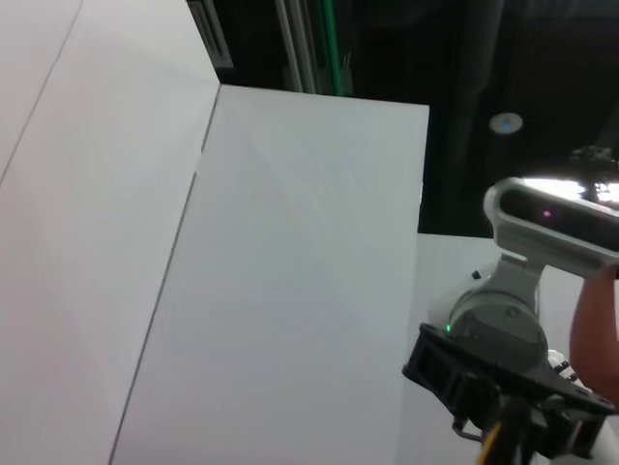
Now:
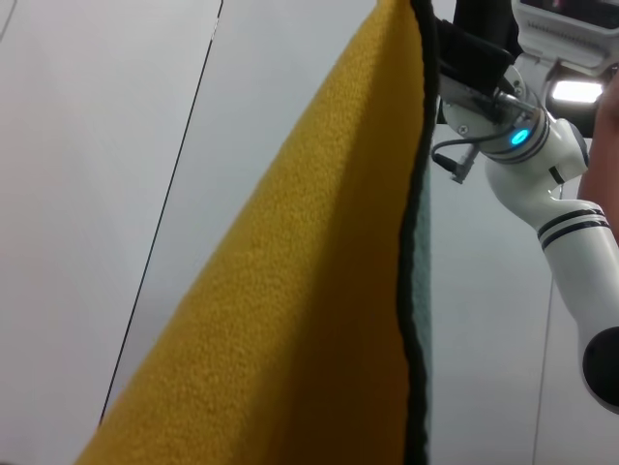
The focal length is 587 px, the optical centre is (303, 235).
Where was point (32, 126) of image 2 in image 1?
[18, 284]
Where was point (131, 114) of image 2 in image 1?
[116, 256]
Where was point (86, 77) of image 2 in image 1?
[73, 228]
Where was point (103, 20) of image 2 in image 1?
[92, 172]
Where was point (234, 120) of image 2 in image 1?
[218, 250]
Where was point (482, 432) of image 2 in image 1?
out of view
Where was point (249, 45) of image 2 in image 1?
[231, 177]
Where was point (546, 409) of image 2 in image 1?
out of view
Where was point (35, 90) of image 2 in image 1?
[22, 249]
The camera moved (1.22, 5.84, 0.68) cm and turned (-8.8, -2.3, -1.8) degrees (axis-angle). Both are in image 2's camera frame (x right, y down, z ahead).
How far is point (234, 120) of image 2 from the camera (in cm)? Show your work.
Match in image 1: (218, 250)
Lens distortion: small
Without the rotation = (218, 250) rotated by (8.8, 2.3, 1.8) degrees = (242, 157)
Shift in y = 157 - 120 = 37 px
Pixels from centre = 157 - 235 = -78 px
Depth = (focal length × move down - pixels from centre × move ahead) / shift = (587 × 5.84 - (-78) × 0.68) / 37 = (3428.08 - (-53.04)) / 37 = 3481.12 / 37 = 94.1 cm
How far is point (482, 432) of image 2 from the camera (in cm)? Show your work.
Match in image 1: out of view, so can't triangulate
Depth ≈ 133.0 cm
